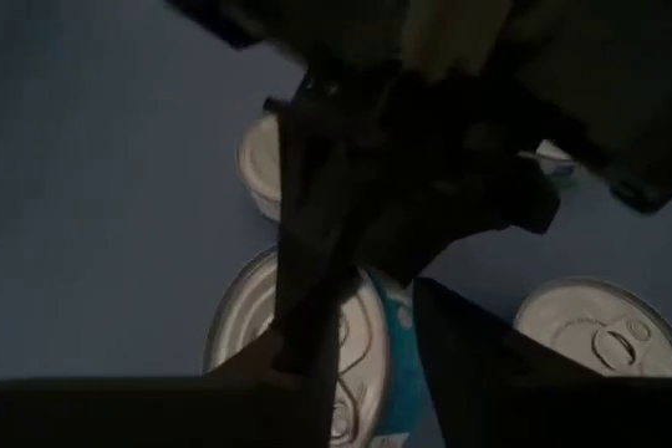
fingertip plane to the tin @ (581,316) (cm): 7.8
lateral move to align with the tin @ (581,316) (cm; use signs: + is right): 10.9
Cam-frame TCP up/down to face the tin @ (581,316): down
